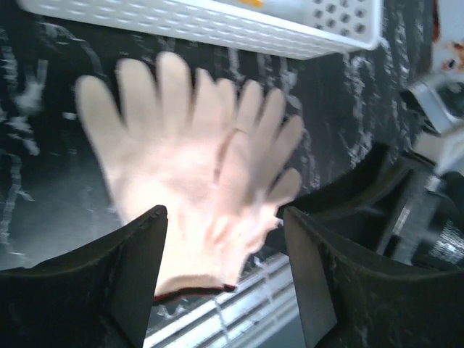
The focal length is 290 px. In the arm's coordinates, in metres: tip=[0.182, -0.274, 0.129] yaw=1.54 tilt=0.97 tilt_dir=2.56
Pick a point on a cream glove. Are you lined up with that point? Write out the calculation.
Cream glove: at (163, 154)
Going straight down, the gripper lands at: (147, 189)
Offset right in the picture ~ 0.014 m
Offset up in the picture ~ 0.029 m
Picture right, in the arm's axes = (cos(yaw), sin(yaw)) = (cos(1.54), sin(1.54)) = (0.031, 1.000)
Picture up, in the arm's axes = (-sin(yaw), cos(yaw)) = (-1.000, 0.031)
Move = offset right * picture right + offset up * picture up = 0.014 * (0.031, 1.000) + 0.029 * (-1.000, 0.031) = (-0.029, 0.015) m
Goal = tip + move = (0.182, -0.274) + (-0.029, 0.015) = (0.153, -0.259) m
Distance to move = sqrt((-0.029)**2 + 0.015**2) = 0.033 m
Lined up (within 0.02 m)? 0.033 >= 0.02, so no
